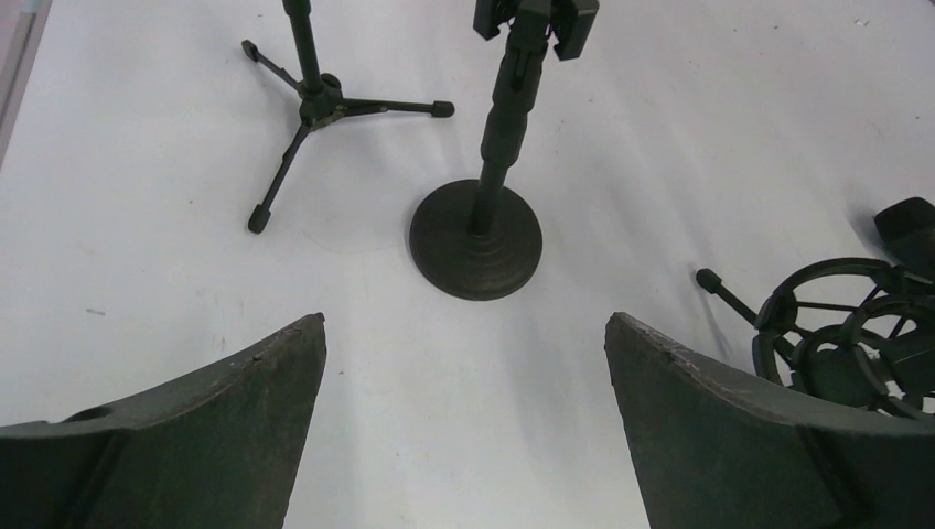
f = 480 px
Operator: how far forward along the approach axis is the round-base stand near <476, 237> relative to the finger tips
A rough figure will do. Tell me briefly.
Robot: Estimated 18 centimeters.
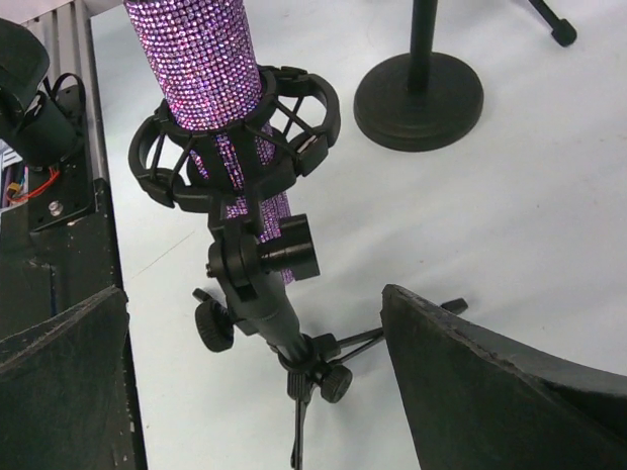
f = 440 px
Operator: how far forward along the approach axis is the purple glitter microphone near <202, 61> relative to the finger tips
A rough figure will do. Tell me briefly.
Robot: Estimated 7 centimeters.
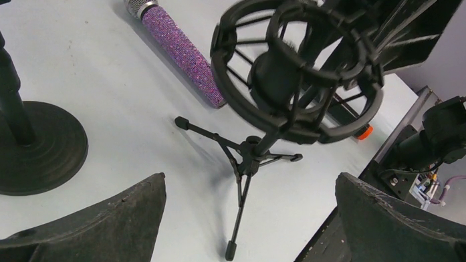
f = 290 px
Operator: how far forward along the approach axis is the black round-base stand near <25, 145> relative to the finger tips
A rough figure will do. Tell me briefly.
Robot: Estimated 11 centimeters.
